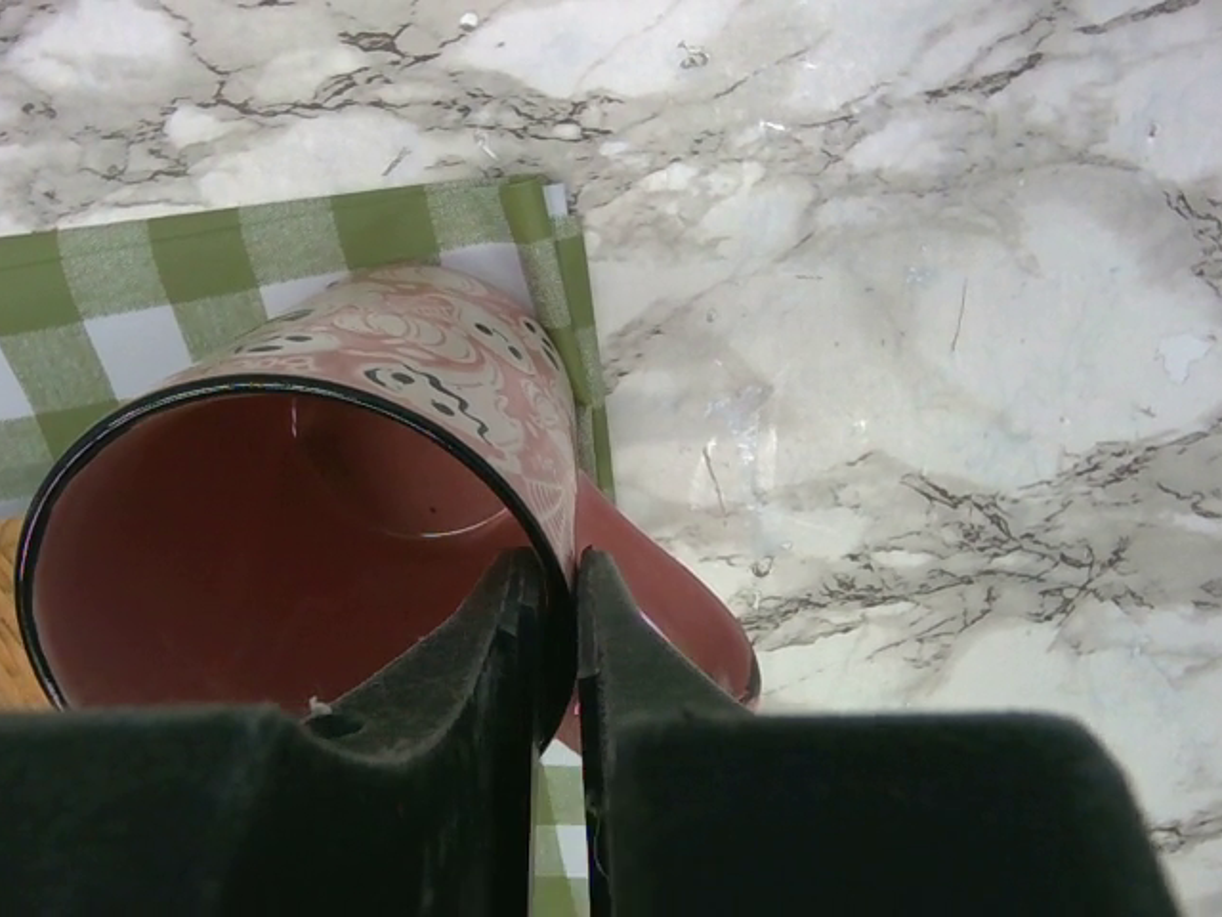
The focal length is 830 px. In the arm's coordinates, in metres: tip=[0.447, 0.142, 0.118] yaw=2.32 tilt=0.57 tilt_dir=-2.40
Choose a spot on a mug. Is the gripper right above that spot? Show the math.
Mug: at (273, 520)
Spot straight below the gripper: (574, 433)
Offset right in the picture ≈ -0.068 m
Offset up in the picture ≈ -0.005 m
Picture right, in the arm's axes = (cos(yaw), sin(yaw)) = (cos(2.32), sin(2.32)) = (-0.681, 0.732)
Picture up, in the arm's axes = (-sin(yaw), cos(yaw)) = (-0.732, -0.681)
Move = offset right · picture right + offset up · picture up = -0.068 · (-0.681, 0.732) + (-0.005) · (-0.732, -0.681) = (0.050, -0.046) m
Target = tip + move = (0.447, 0.142) + (0.050, -0.046) = (0.497, 0.096) m
Distance to move = √(0.050² + (-0.046)²) = 0.068 m
Lined up (within 0.02 m)? 0.068 ≥ 0.02, so no
